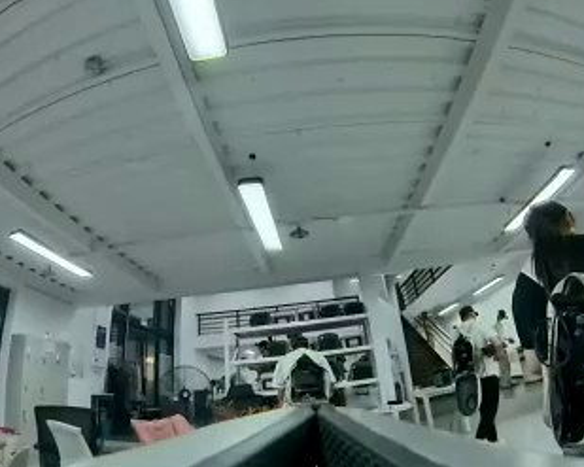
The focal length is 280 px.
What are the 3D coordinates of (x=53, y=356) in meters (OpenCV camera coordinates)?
(-3.593, 1.734, 3.326)

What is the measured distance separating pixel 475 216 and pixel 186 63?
3.729 m

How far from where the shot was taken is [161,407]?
14.686ft

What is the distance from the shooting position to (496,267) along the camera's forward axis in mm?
4809

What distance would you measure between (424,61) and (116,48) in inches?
75.30

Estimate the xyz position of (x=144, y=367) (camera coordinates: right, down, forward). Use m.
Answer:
(-2.743, 2.408, 4.575)

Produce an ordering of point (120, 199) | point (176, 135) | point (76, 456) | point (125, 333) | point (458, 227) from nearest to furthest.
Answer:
point (76, 456) → point (176, 135) → point (120, 199) → point (458, 227) → point (125, 333)

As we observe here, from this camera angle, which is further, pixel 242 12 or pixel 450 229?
pixel 450 229

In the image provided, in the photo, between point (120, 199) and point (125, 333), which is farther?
point (125, 333)

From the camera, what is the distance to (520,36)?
55.75 inches

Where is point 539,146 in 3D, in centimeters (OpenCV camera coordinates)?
(252.1, -96.7, 233.5)

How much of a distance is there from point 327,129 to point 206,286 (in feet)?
10.186

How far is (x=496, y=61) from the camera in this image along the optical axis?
1.461m

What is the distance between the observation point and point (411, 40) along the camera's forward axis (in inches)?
61.03

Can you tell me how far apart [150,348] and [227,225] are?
3313mm

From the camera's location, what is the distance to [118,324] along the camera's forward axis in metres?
4.516

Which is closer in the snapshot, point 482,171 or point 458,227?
point 482,171

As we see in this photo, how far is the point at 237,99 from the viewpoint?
6.124 feet

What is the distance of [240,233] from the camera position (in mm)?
3382

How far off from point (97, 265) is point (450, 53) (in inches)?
181.25

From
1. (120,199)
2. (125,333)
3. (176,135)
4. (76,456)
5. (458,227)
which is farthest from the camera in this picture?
(125,333)

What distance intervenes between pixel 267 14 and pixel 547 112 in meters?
2.462

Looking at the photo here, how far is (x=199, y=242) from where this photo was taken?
11.438 feet
